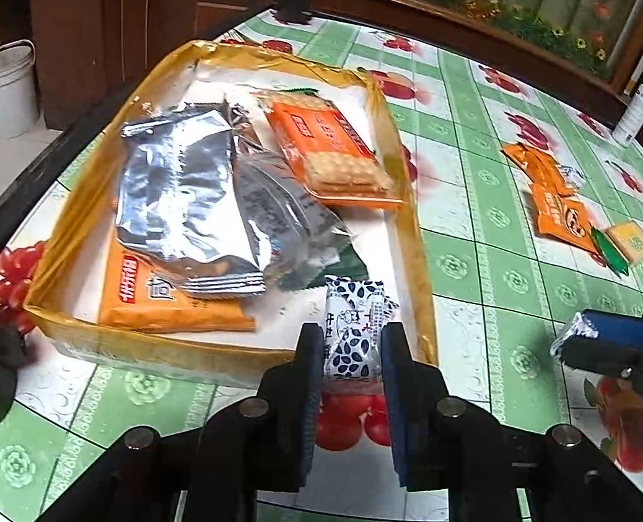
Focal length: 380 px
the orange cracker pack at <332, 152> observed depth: 22 cm.
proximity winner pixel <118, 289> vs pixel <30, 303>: Pixel <30, 303>.
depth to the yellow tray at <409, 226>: 22 cm.
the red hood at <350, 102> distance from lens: Not visible.
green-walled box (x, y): Can't see any green-walled box.
